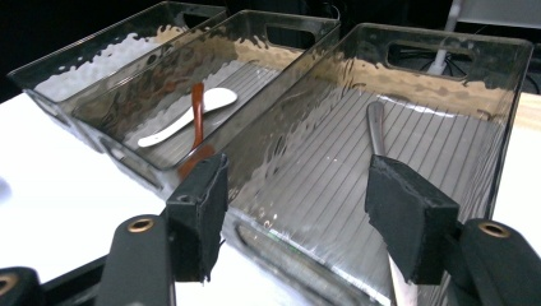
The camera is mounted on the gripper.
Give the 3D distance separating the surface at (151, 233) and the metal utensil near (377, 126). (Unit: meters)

Just about 0.269 m.

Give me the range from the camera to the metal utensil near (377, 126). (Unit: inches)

11.4 in or so.

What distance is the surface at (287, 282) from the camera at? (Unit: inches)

It's 7.4 in away.

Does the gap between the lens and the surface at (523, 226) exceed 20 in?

No

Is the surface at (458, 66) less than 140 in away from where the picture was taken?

Yes

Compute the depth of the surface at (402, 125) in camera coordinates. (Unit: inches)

Its depth is about 11.4 in.

